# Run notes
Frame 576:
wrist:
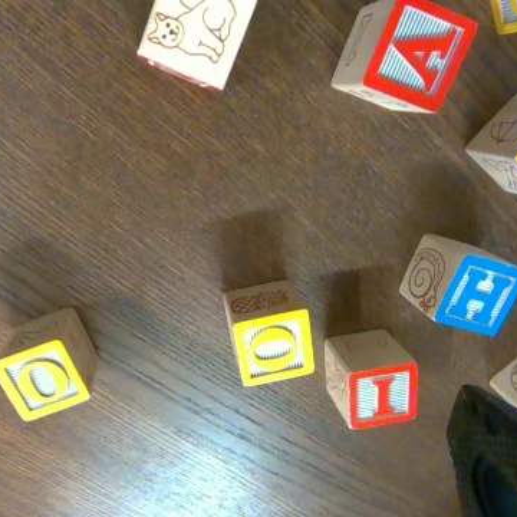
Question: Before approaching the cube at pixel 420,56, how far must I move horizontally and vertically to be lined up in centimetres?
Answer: 7.7 right, then 6.5 up

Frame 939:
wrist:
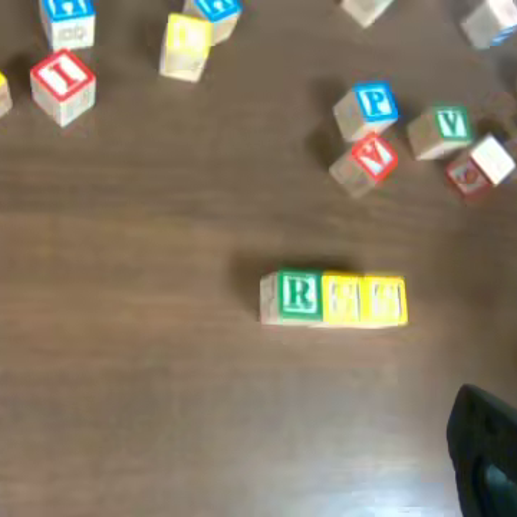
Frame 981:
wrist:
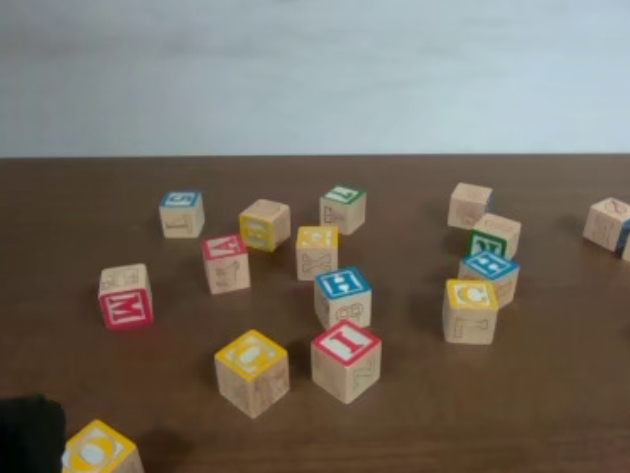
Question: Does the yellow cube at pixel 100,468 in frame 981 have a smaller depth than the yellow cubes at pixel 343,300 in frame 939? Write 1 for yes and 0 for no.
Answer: 1

